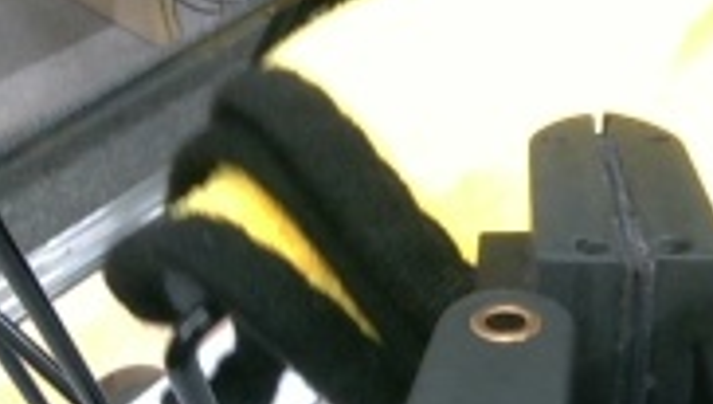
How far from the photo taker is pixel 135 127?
1.553 metres

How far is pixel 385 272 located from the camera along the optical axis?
0.378 feet

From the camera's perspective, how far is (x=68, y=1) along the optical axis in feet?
6.025

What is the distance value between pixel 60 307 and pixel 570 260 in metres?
0.453

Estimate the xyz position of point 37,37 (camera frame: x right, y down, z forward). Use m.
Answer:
(-0.606, -0.323, 1.759)

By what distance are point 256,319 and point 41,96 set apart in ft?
5.285

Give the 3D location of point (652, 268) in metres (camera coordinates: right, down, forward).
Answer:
(0.027, 0.006, 0.075)

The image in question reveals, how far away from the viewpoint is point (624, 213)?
8.3cm

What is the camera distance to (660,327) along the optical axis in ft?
0.251

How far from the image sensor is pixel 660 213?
8.2 centimetres

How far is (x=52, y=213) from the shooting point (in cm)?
141.9

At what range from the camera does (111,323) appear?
478mm

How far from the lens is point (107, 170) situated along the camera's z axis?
1.483 m

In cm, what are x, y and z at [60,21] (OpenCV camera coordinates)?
(-57.5, -36.2, 179.2)
